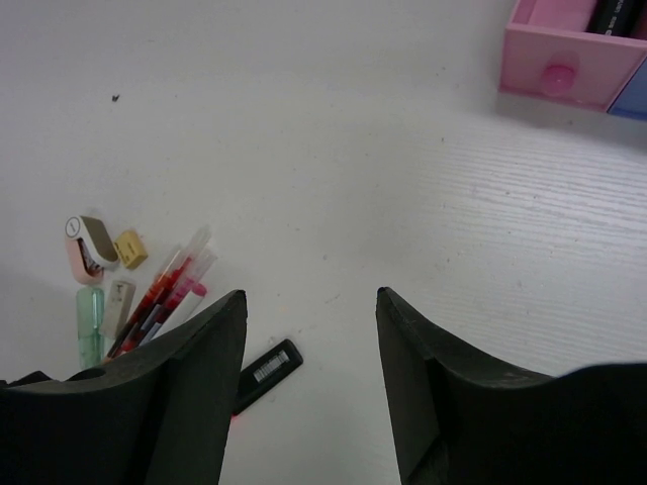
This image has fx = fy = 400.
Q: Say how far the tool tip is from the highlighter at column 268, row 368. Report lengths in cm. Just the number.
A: 19
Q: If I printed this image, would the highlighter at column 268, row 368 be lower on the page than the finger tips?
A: yes
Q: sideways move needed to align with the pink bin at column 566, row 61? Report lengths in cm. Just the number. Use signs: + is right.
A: +15
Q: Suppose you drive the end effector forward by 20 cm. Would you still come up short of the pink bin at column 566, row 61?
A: no
